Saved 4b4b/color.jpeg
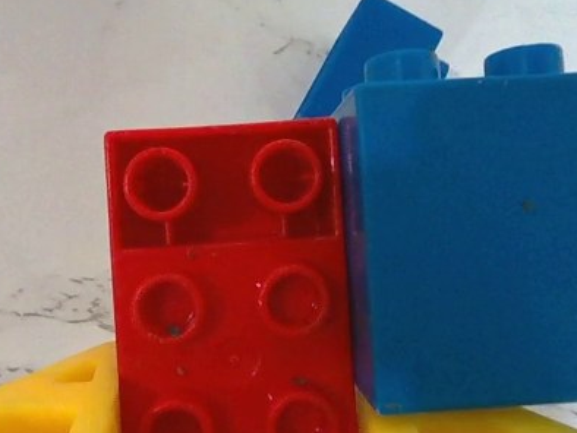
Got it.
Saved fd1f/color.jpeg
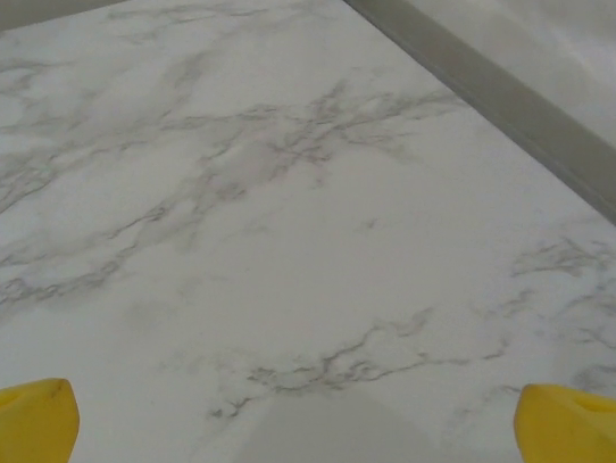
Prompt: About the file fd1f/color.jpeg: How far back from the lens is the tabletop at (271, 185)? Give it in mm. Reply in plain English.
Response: Depth: 235 mm.

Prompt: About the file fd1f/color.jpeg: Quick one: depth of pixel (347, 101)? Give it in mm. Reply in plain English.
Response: Roughly 279 mm from the viewpoint.

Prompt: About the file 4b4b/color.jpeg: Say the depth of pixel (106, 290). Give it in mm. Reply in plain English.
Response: Pixel (106, 290) sits about 144 mm away.

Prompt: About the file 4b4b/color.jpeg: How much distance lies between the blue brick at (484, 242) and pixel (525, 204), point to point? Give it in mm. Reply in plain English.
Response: My estimate is 7 mm.

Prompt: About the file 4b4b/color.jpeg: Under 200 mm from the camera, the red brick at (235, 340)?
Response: Yep.

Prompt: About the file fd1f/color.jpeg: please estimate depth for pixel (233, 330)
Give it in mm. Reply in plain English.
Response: Looks like 185 mm.

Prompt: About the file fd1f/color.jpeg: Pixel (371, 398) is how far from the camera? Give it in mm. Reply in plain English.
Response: I'd say 168 mm.

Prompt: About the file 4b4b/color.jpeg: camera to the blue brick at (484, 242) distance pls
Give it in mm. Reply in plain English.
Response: Around 67 mm.

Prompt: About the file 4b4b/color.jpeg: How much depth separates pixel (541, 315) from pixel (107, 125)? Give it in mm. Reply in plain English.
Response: Depth difference is 78 mm.

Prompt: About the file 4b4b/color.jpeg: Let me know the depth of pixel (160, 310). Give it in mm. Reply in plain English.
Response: Depth: 74 mm.

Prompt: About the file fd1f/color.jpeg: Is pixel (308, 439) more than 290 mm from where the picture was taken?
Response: Nope.

